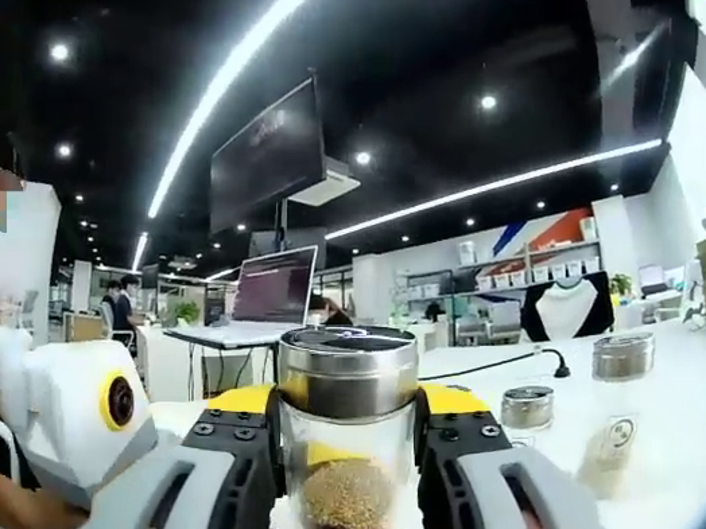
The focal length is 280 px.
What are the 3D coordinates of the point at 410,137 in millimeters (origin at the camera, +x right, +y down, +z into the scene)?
(691, -1514, 3123)

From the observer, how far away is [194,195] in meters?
3.968

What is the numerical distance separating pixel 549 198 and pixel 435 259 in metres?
2.593

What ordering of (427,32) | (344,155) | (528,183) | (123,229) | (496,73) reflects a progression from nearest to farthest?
(427,32) < (496,73) < (344,155) < (528,183) < (123,229)

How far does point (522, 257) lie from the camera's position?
14.374ft

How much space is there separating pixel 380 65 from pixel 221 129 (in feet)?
6.187

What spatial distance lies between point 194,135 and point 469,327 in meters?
4.458

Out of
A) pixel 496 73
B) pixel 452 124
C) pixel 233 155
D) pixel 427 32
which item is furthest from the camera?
pixel 452 124

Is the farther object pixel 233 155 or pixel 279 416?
pixel 233 155

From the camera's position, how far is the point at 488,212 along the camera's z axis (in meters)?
5.043

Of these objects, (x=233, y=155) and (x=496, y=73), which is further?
(x=496, y=73)

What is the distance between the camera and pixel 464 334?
13.463 ft

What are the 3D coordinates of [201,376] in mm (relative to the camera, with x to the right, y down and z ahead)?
(-1052, 787, 1673)

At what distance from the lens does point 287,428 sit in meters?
0.090

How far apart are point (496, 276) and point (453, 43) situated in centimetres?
403.4

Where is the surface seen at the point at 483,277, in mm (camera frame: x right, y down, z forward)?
(2423, 257, 4915)

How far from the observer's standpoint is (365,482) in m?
0.080

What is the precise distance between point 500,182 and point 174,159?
4.028 meters

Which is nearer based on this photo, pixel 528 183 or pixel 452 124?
pixel 452 124

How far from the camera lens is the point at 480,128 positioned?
9.321 ft

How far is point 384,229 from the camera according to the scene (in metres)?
5.647

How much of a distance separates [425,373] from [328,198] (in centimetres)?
330.0

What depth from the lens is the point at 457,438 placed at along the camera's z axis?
2.64 inches
